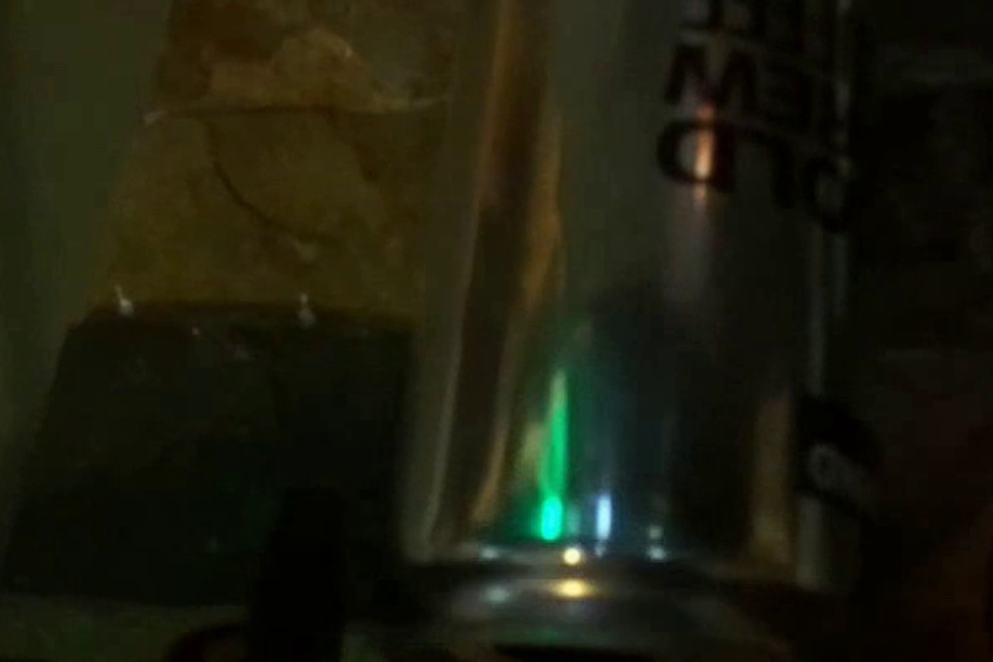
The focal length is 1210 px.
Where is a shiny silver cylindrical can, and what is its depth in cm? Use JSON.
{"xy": [642, 450], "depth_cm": 12.3}
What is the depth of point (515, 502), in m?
0.125
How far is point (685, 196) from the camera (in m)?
0.132
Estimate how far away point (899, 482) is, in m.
0.177
